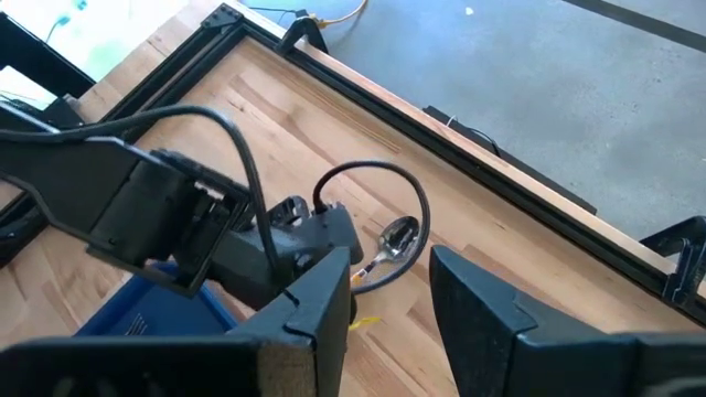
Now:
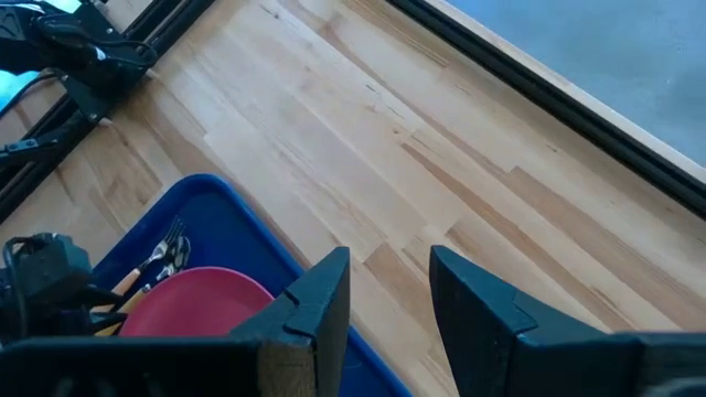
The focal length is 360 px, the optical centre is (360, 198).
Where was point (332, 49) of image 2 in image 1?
[294, 138]
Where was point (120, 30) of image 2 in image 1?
[91, 122]
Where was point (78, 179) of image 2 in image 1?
[32, 273]
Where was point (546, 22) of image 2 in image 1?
[494, 96]
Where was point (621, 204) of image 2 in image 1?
[566, 276]
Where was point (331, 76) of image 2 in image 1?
[293, 164]
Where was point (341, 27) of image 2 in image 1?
[301, 118]
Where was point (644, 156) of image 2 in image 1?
[580, 230]
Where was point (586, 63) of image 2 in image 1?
[533, 130]
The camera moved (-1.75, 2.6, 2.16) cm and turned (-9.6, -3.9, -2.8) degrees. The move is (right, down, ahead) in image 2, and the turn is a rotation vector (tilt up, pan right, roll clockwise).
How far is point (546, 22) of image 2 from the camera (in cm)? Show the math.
In image 1: (494, 96)
Lens distortion: small
With the camera's turn undone = (494, 96) rotated by (9.6, 3.9, 2.8) degrees = (539, 31)
Shift in y = 31 − 22 = 9 px, too small to triangulate
Depth ≈ 132.6 cm
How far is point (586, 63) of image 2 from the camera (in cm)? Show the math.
In image 1: (533, 130)
Lens distortion: small
With the camera's turn undone = (533, 130) rotated by (9.6, 3.9, 2.8) degrees = (578, 71)
Shift in x = 578 − 586 = -8 px, too small to triangulate
Depth ≈ 125.7 cm
